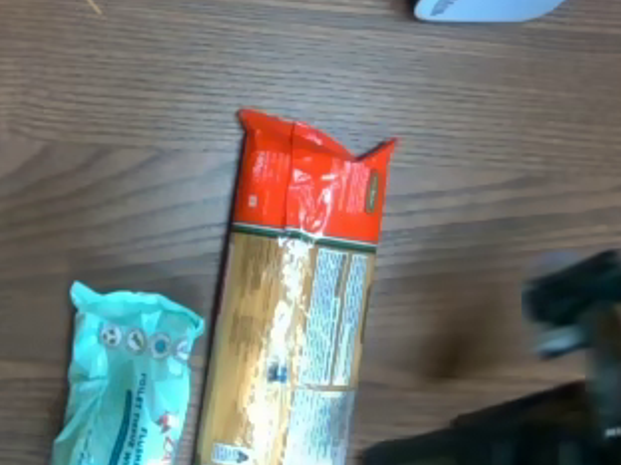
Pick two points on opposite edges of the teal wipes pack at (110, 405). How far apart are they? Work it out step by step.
Real size ≈ 6.2 cm
Endpoints: (70, 400), (184, 417)
Size in pixels = √((184 - 70)² + (417 - 400)²) = 115 px
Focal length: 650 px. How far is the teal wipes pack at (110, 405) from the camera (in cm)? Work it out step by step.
Depth = focal length × real size / size in pixels = 650 × 6.2 / 115 = 35.0 cm
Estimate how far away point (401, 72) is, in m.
0.399
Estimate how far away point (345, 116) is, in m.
0.393
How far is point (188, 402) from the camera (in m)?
0.379
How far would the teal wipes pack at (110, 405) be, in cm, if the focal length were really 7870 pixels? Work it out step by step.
Depth = focal length × real size / size in pixels = 7870 × 6.2 / 115 = 424.3 cm
